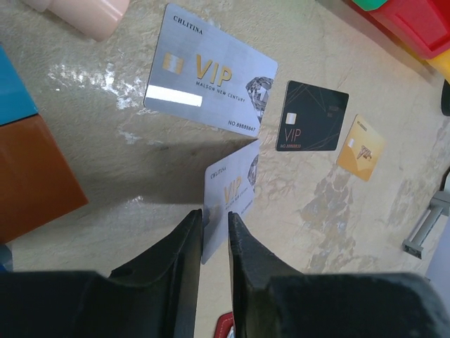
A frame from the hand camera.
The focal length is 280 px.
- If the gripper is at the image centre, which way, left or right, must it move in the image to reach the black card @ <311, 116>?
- right
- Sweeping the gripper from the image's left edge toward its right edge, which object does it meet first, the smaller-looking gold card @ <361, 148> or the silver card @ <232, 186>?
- the silver card
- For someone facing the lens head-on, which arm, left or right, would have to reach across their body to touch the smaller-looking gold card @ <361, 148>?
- right
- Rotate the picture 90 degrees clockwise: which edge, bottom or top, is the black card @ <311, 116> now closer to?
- bottom
